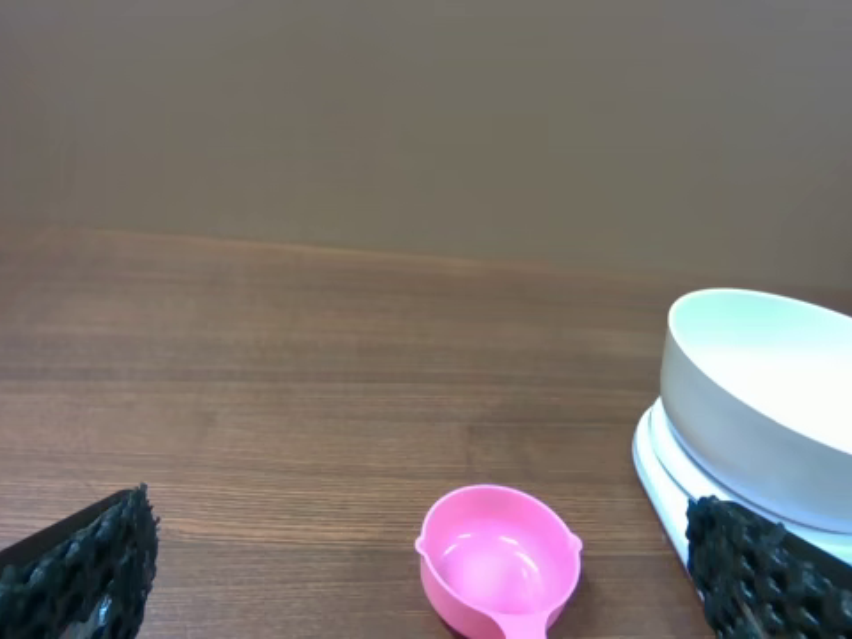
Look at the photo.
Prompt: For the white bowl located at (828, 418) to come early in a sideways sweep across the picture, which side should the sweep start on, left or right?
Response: right

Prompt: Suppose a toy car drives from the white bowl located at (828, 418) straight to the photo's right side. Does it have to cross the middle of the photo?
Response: no

